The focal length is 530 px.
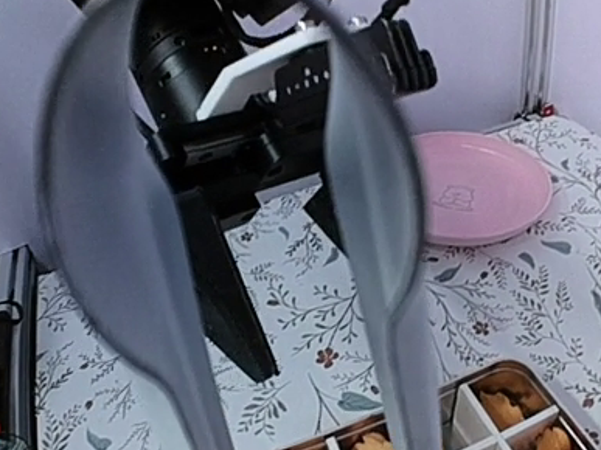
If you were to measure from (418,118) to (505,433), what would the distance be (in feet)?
1.608

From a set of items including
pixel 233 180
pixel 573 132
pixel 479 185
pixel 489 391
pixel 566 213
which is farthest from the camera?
pixel 573 132

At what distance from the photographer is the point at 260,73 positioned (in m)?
0.188

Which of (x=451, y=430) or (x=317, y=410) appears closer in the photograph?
(x=451, y=430)

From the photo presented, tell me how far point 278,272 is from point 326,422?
0.557 ft

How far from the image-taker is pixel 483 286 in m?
0.440

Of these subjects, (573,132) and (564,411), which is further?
(573,132)

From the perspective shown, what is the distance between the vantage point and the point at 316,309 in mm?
448

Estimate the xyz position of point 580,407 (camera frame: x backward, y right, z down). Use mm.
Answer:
(-329, 201, 132)

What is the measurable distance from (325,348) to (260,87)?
26.4 centimetres

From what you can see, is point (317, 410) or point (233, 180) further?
point (317, 410)

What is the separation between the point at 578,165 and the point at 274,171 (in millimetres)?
485

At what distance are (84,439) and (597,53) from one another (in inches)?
28.07

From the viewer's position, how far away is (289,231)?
1.772 ft

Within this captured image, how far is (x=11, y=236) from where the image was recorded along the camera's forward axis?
57.7 cm

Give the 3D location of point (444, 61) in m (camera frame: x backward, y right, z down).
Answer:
(-0.653, 0.187, -0.215)

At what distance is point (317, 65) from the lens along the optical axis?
163 millimetres

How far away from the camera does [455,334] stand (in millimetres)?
404

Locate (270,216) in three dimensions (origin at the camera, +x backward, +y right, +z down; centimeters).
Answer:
(-56.6, -3.2, -0.9)

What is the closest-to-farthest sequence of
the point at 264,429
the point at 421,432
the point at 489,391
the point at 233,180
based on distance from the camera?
the point at 421,432, the point at 233,180, the point at 489,391, the point at 264,429

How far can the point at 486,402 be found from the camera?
319 mm

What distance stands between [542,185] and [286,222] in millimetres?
271

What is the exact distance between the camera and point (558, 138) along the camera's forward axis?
2.042 feet
